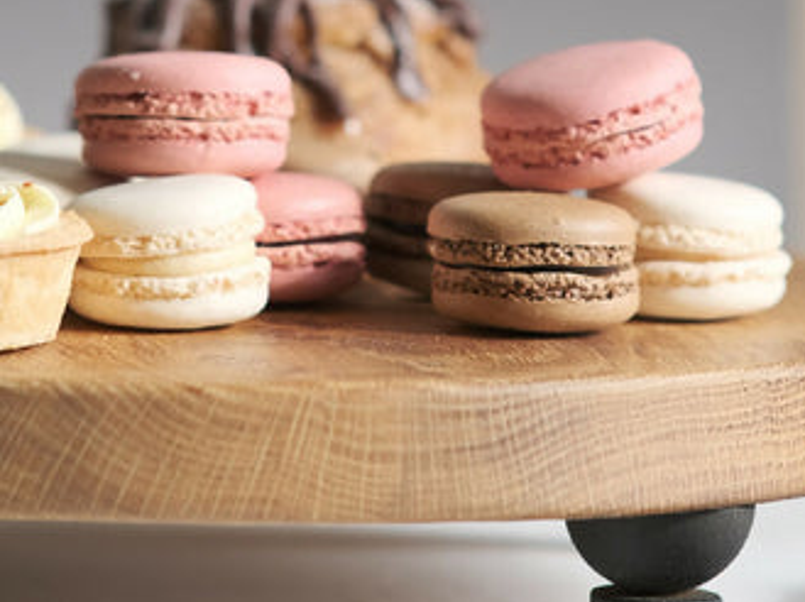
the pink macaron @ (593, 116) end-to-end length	4.7 cm.
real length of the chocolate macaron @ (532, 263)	4.2 cm.
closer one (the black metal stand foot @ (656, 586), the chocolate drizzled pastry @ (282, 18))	The black metal stand foot.
